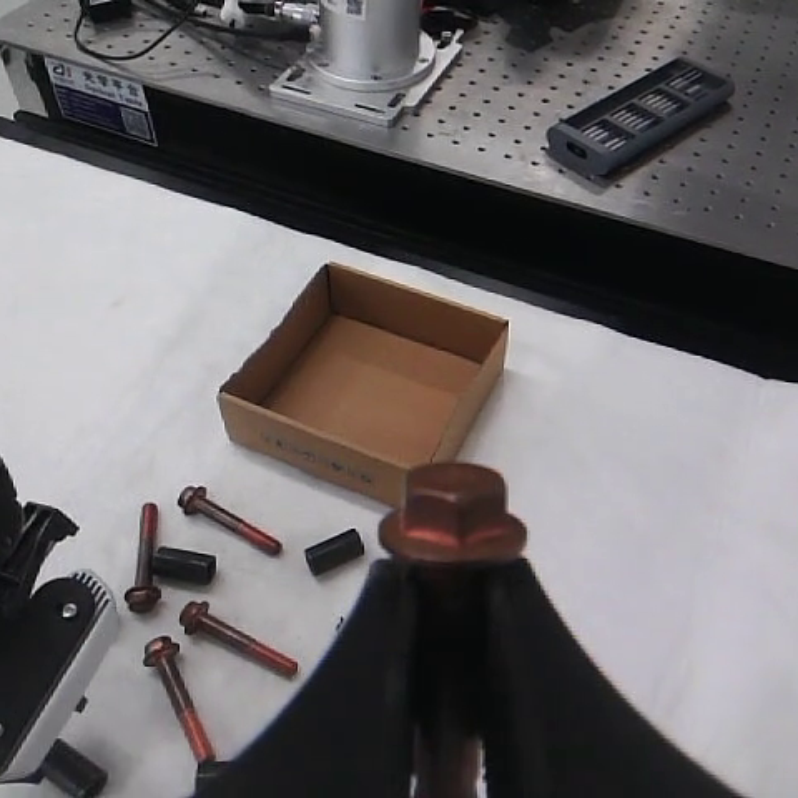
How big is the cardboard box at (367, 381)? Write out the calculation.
Real span ≈ 16.1 cm
Edge pixels: (265, 341), (474, 423)
Span in the image = √((474 − 265)² + (423 − 341)²) = 225 px
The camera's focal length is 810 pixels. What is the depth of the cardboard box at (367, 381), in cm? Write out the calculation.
Depth = focal length × real span / span in the image = 810 × 16.1 / 225 = 58.0 cm
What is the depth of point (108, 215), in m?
0.730
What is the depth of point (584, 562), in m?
0.527
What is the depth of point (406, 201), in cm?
73.6
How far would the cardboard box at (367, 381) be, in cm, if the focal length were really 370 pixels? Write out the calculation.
Depth = focal length × real span / span in the image = 370 × 16.1 / 225 = 26.5 cm
